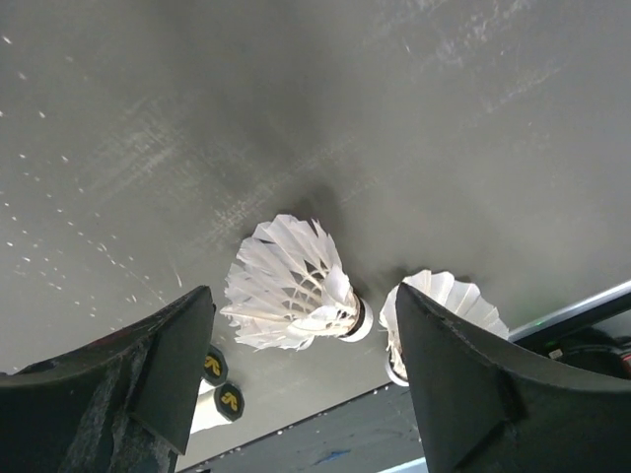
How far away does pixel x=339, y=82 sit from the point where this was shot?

Approx. 15.6 cm

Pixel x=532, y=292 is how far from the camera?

Approx. 23.0 cm

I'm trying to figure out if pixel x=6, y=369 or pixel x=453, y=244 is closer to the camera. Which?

Pixel x=453, y=244

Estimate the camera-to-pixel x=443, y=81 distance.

Approx. 15.5 cm

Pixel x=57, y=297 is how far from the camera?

Approx. 23.4 cm

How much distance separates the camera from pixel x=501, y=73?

Approx. 15.4 cm

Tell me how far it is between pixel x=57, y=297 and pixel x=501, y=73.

Approx. 26.6 cm

